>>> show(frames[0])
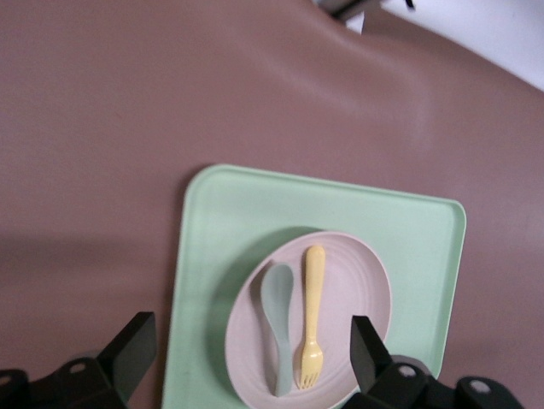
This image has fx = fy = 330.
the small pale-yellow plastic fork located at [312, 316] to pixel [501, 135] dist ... 38.6 cm.
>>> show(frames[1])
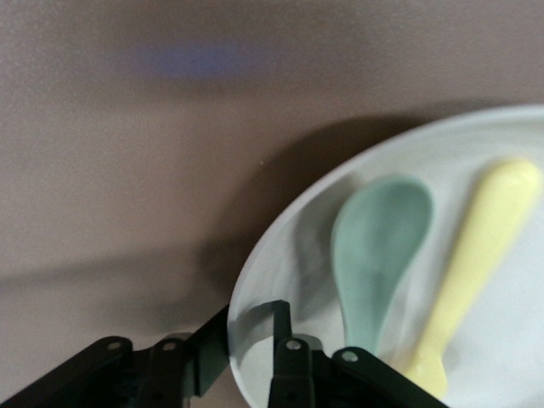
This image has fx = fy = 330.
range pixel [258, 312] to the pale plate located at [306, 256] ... 3.1 cm.
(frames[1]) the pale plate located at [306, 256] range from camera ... 13.7 cm.
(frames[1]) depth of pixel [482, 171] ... 12.6 cm.
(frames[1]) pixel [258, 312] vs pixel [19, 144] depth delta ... 3.4 cm.
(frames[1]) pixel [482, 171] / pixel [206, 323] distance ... 12.4 cm.
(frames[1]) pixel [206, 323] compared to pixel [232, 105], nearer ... Pixel [232, 105].
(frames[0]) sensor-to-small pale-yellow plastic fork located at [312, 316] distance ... 33.0 cm.
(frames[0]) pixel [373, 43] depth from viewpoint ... 35.6 cm.
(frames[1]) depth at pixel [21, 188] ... 11.0 cm.
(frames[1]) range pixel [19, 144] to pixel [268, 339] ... 12.0 cm.
